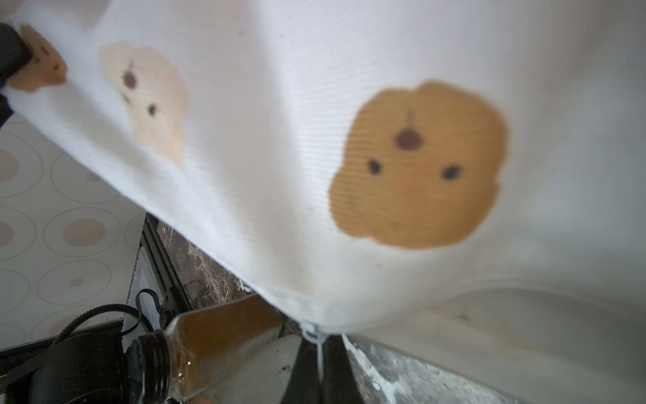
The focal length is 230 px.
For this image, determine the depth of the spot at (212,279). The distance from the camera to the spot at (212,279) is 0.304 meters.
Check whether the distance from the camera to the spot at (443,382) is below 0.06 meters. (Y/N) N.
